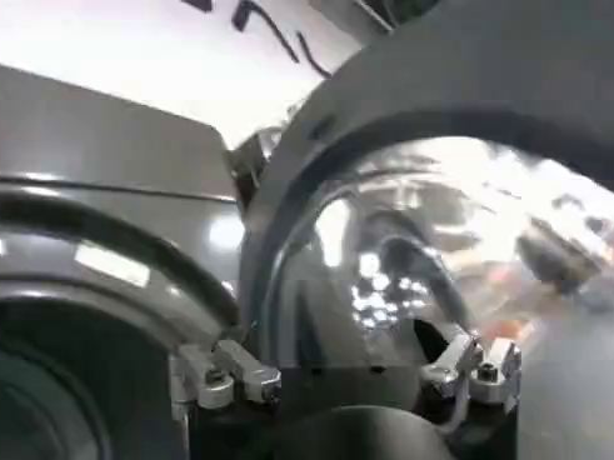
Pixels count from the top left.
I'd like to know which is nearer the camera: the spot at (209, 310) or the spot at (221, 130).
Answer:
spot at (209, 310)
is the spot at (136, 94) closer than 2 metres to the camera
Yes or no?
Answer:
yes
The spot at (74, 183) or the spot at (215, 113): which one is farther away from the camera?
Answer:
spot at (215, 113)
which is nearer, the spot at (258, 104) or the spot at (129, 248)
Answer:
spot at (129, 248)
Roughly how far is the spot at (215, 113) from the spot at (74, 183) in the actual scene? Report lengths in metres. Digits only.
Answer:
1.53
